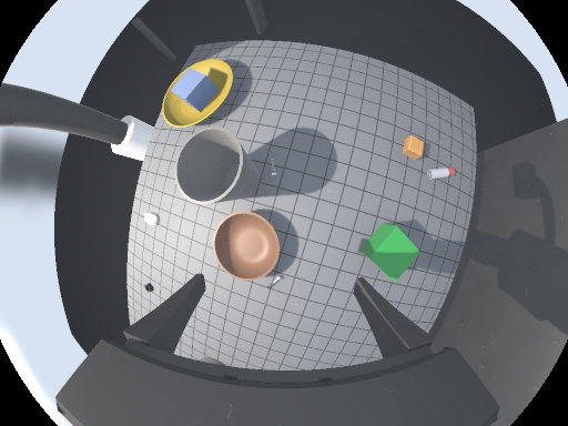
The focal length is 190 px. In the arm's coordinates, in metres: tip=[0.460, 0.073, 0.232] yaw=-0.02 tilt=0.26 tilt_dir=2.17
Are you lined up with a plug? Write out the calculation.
Plug: pixel (151, 219)
Spot straight below the gripper: (295, 250)
Offset right in the image ≈ -0.253 m
Offset up in the image ≈ 0.032 m
Image right, in the arm's axes = (cos(yaw), sin(yaw)) = (cos(-0.02), sin(-0.02)) = (1.000, -0.020)
Image up, in the arm's axes = (-sin(yaw), cos(yaw)) = (0.020, 1.000)
Move = offset right * image right + offset up * image up = -0.253 * (1.000, -0.020) + 0.032 * (0.020, 1.000) = (-0.252, 0.037) m
Goal = tip + move = (0.460, 0.073) + (-0.252, 0.037) = (0.208, 0.110) m
Distance to move = sqrt((-0.252)^2 + 0.037^2) = 0.255 m
Lined up (within 0.02 m)? 0.255 >= 0.02, so no
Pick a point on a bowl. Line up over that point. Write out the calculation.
Bowl: pixel (245, 245)
Spot straight below the gripper: (295, 250)
Offset right in the image ≈ -0.070 m
Offset up in the image ≈ 0.003 m
Image right, in the arm's axes = (cos(yaw), sin(yaw)) = (cos(-0.02), sin(-0.02)) = (1.000, -0.020)
Image up, in the arm's axes = (-sin(yaw), cos(yaw)) = (0.020, 1.000)
Move = offset right * image right + offset up * image up = -0.070 * (1.000, -0.020) + 0.003 * (0.020, 1.000) = (-0.070, 0.004) m
Goal = tip + move = (0.460, 0.073) + (-0.070, 0.004) = (0.390, 0.077) m
Distance to move = sqrt((-0.070)^2 + 0.004^2) = 0.070 m
Lined up before the move (within 0.02 m)? 0.070 >= 0.02, so no
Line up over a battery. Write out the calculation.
Battery: pixel (440, 172)
Spot straight below the gripper: (295, 250)
Offset right in the image ≈ 0.217 m
Offset up in the image ≈ 0.117 m
Image right, in the arm's axes = (cos(yaw), sin(yaw)) = (cos(-0.02), sin(-0.02)) = (1.000, -0.020)
Image up, in the arm's axes = (-sin(yaw), cos(yaw)) = (0.020, 1.000)
Move = offset right * image right + offset up * image up = 0.217 * (1.000, -0.020) + 0.117 * (0.020, 1.000) = (0.219, 0.113) m
Goal = tip + move = (0.460, 0.073) + (0.219, 0.113) = (0.679, 0.186) m
Distance to move = sqrt(0.219^2 + 0.113^2) = 0.246 m
Lined up before the move (within 0.02 m)? 0.246 >= 0.02, so no
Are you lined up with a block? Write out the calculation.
Block: pixel (389, 251)
Spot straight below the gripper: (295, 250)
Offset right in the image ≈ 0.114 m
Offset up in the image ≈ 0.010 m
Image right, in the arm's axes = (cos(yaw), sin(yaw)) = (cos(-0.02), sin(-0.02)) = (1.000, -0.020)
Image up, in the arm's axes = (-sin(yaw), cos(yaw)) = (0.020, 1.000)
Move = offset right * image right + offset up * image up = 0.114 * (1.000, -0.020) + 0.010 * (0.020, 1.000) = (0.114, 0.008) m
Goal = tip + move = (0.460, 0.073) + (0.114, 0.008) = (0.574, 0.081) m
Distance to move = sqrt(0.114^2 + 0.008^2) = 0.114 m
Lined up (within 0.02 m)? 0.114 >= 0.02, so no
